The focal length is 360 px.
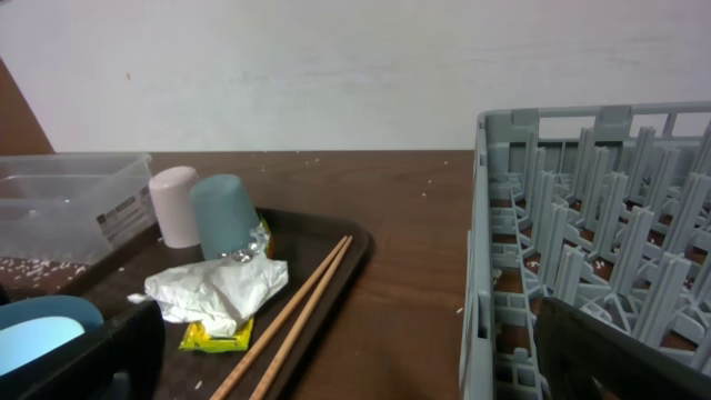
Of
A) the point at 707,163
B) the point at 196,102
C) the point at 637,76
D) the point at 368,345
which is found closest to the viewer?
the point at 368,345

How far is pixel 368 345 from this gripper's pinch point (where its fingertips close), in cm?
21.2

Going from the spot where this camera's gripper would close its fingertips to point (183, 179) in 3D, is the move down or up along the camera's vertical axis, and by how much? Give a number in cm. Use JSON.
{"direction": "up", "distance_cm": 5.7}

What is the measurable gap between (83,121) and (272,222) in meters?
0.688

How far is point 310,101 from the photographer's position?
0.642 metres

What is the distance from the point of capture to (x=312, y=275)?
13.93 inches

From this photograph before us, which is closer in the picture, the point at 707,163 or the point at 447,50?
the point at 707,163

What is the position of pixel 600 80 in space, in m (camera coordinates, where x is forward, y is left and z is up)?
(0.492, -0.342, 0.162)

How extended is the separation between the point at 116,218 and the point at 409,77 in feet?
1.494

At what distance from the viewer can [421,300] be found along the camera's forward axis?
322 millimetres

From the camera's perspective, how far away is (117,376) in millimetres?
77

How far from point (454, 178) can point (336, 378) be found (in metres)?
0.337

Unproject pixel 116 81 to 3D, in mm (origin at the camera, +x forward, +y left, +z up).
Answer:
(757, 500, 247)

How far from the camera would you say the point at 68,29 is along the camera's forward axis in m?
0.730

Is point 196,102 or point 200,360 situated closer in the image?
point 200,360

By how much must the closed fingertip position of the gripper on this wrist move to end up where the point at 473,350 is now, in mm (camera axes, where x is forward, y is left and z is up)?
(66, -55, -33)

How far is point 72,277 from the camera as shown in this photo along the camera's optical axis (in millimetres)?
425

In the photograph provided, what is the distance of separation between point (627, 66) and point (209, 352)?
1.967 ft

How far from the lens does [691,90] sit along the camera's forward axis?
0.467 meters

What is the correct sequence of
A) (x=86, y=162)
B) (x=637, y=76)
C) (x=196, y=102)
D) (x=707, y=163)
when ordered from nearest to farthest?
1. (x=707, y=163)
2. (x=637, y=76)
3. (x=86, y=162)
4. (x=196, y=102)

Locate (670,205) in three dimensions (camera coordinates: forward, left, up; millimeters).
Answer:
(368, -328, -7)

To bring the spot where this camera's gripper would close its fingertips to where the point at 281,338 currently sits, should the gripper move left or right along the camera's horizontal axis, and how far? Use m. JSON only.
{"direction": "left", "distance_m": 0.058}

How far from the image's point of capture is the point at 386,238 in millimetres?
412

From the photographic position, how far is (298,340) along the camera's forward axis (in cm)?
29.2

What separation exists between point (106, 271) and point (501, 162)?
1.645ft

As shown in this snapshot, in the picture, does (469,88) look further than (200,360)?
Yes

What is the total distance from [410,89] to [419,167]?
0.417 ft
